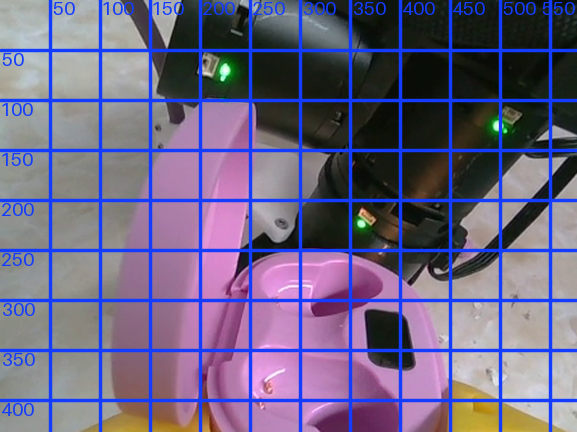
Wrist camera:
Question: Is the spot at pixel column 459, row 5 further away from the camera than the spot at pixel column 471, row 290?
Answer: no

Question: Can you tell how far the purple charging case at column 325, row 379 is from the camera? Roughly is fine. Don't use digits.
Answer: eight centimetres

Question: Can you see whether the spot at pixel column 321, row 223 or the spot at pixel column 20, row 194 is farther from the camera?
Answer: the spot at pixel column 20, row 194

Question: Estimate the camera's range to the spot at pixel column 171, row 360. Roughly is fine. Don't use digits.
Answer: six centimetres

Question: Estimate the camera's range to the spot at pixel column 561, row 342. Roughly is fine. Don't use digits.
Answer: thirty-six centimetres

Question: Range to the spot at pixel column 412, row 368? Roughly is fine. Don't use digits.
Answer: eight centimetres

